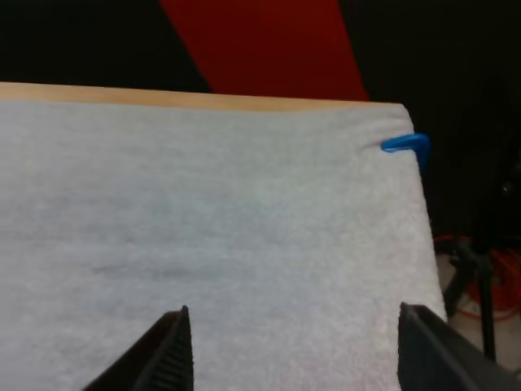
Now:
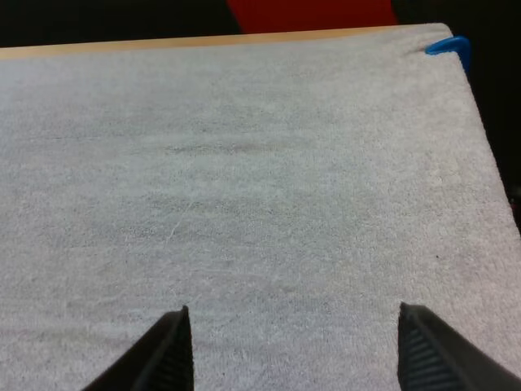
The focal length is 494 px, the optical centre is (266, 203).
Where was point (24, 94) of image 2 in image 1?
out of view
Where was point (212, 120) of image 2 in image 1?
[140, 226]
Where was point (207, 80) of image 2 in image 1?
[137, 161]
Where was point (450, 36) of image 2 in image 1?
[410, 129]
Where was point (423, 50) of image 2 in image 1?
[379, 144]
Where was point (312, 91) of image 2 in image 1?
[256, 192]
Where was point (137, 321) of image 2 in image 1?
out of view
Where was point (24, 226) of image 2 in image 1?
out of view
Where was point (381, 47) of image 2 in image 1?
[334, 135]
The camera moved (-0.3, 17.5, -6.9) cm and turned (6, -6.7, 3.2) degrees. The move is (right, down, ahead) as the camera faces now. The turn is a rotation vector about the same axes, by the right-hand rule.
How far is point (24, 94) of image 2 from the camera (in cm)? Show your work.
In image 1: out of view, so can't triangulate
Depth by eye: about 65.2 cm
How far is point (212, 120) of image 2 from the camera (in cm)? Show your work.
In image 1: (140, 226)
Lens distortion: small
With the camera's turn undone = (140, 226) rotated by (-6, 6.7, -3.2) degrees = (202, 283)
Disparity in y = 283 - 120 = 163 px
Pixels from centre = 283 - 203 = 80 px
Depth = (focal length * move down - pixels from centre * move ahead) / disparity = (494 * 17.5 - 80 * (-6.9)) / 163 = (8645 - (-552)) / 163 = 9197 / 163 = 56.4 cm
